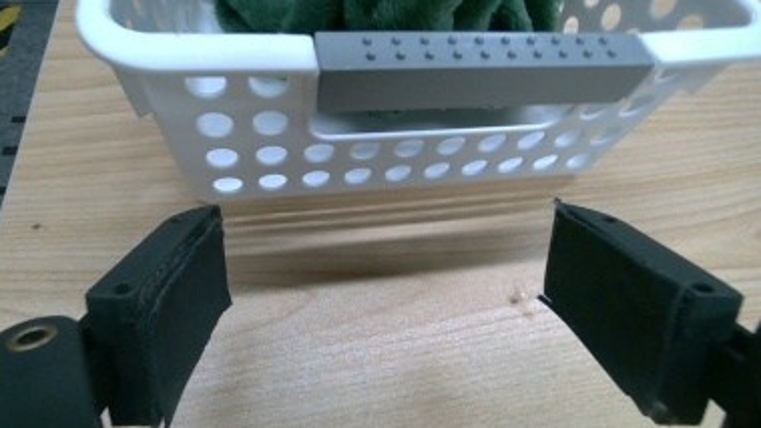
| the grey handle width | 1.6cm |
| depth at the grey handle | 9.0cm |
